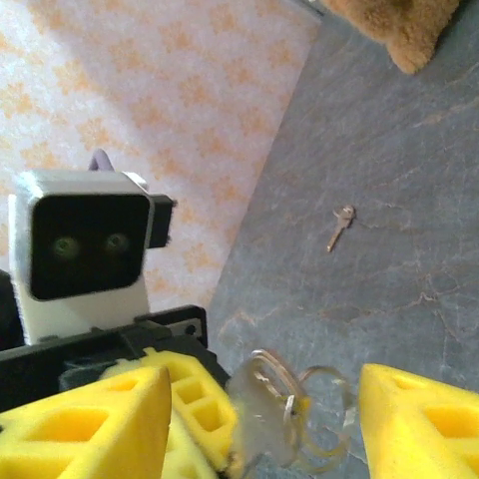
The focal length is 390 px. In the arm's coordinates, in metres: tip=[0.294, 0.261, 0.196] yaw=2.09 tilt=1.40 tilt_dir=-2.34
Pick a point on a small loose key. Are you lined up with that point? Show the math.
Small loose key: pixel (342, 227)
Spot straight below the gripper: right of the image
Offset right in the image ≈ -0.118 m
Offset up in the image ≈ 0.255 m
Image right, in the arm's axes = (cos(yaw), sin(yaw)) = (cos(2.09), sin(2.09)) = (-0.496, 0.868)
Image up, in the arm's axes = (-sin(yaw), cos(yaw)) = (-0.868, -0.496)
Move = offset right × image right + offset up × image up = -0.118 × (-0.496, 0.868) + 0.255 × (-0.868, -0.496) = (-0.163, -0.229) m
Goal = tip + move = (0.294, 0.261) + (-0.163, -0.229) = (0.131, 0.032) m
Distance to move = √((-0.163)² + (-0.229)²) = 0.281 m
Lined up (within 0.02 m)? 0.281 ≥ 0.02, so no
